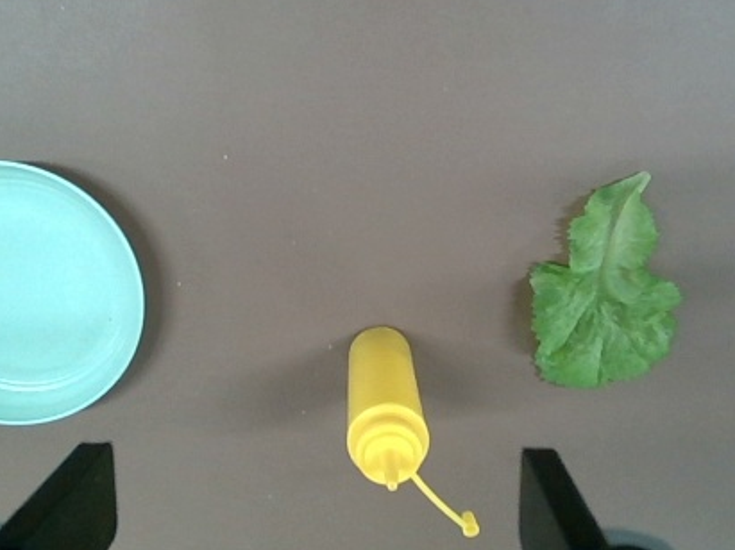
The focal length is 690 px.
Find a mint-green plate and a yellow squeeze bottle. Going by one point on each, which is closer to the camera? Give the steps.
Mint-green plate: at (2, 288), depth ≈ 51.0 cm
Yellow squeeze bottle: at (387, 408), depth ≈ 39.1 cm
Comparison: 39.1 < 51.0
Closer: yellow squeeze bottle
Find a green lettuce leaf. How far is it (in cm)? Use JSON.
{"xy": [608, 288], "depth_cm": 51.1}
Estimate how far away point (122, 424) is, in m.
0.540
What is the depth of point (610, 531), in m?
0.561
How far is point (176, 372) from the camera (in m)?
0.532
